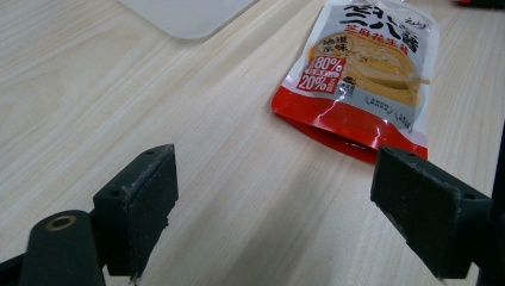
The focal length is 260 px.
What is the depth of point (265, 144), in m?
0.149
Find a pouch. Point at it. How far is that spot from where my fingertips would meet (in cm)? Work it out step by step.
Where the fingertips would meet: at (274, 160), depth: about 11.4 cm
Pouch: at (362, 66), depth: about 16.1 cm
Forward = object depth - fingertip depth = 16.1 - 11.4 = 4.7 cm
Right of the fingertips: about 5.9 cm
Down from the fingertips: about -5.6 cm
Distance = sqrt(forward^2 + right^2 + down^2) = sqrt(4.7^2 + 5.9^2 + (-5.6)^2) = 9.4 cm
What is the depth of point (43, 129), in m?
0.138
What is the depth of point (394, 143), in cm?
14.2
